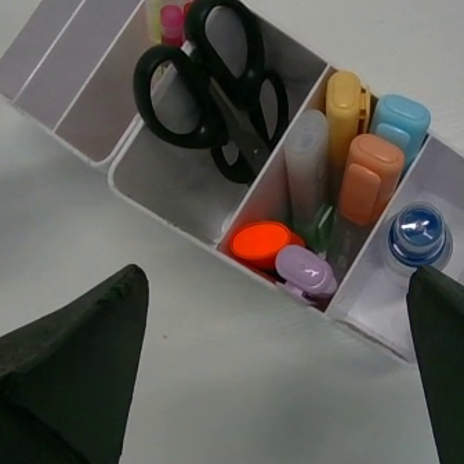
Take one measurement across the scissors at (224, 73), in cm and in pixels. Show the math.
Physical size ~ 6.1 cm
Endpoints: (179, 147), (257, 21)
Apparent size = sqrt((257 - 179)**2 + (147 - 21)**2) = 148 px
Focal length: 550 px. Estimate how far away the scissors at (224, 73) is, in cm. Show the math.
Distance from the camera = focal length * physical size / apparent size = 550 * 6.1 / 148 = 22.7 cm
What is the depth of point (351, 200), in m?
0.233
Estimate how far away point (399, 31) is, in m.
0.347
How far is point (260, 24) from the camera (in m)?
0.228
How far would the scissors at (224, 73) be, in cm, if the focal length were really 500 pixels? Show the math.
Distance from the camera = focal length * physical size / apparent size = 500 * 6.1 / 148 = 20.6 cm
